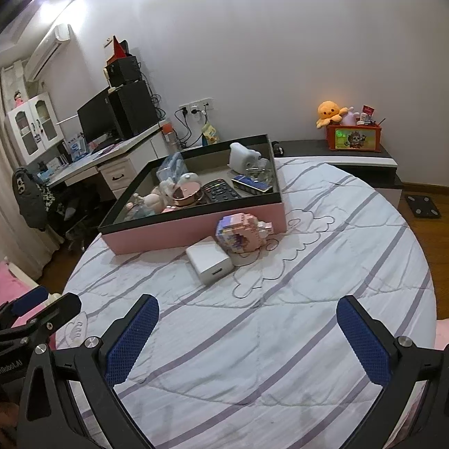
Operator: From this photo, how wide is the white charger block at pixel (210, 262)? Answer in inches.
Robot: 1.6in
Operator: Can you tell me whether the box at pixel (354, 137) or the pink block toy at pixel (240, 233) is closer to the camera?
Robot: the pink block toy
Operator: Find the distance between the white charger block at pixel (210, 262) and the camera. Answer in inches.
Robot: 9.1in
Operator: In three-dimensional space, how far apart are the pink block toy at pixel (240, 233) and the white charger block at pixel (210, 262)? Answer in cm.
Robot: 4.6cm
